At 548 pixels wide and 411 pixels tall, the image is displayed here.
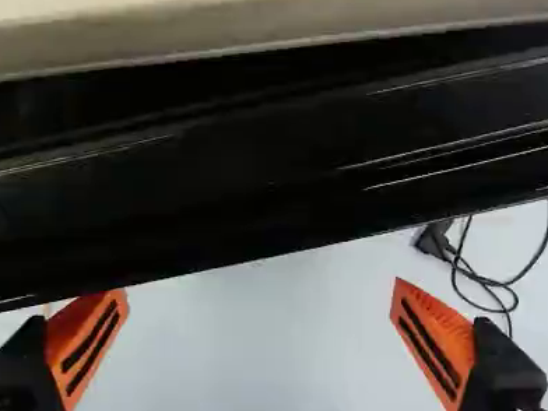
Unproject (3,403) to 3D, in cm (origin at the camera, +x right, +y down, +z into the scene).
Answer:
(-8.4, 6.2, 9.7)

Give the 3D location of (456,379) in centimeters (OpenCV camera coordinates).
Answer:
(6.7, 6.4, 12.3)

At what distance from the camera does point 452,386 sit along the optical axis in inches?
4.96

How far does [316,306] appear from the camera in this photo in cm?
88.0

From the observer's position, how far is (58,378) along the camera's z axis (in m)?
0.114

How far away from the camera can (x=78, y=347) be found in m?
0.128

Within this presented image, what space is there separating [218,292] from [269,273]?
0.143 m

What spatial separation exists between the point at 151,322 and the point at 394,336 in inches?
25.36

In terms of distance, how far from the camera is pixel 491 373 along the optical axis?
0.374 ft

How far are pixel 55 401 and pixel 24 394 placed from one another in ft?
0.036

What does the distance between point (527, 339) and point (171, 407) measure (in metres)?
0.968

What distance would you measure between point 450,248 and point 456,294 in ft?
0.407

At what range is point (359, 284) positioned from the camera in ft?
2.920

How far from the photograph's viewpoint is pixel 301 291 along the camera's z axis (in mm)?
881

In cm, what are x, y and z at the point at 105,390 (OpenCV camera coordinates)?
(-44.4, 49.0, 84.0)

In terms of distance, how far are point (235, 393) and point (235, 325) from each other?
0.179 metres

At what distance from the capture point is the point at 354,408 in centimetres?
86.7

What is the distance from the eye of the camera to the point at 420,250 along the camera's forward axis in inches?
35.31
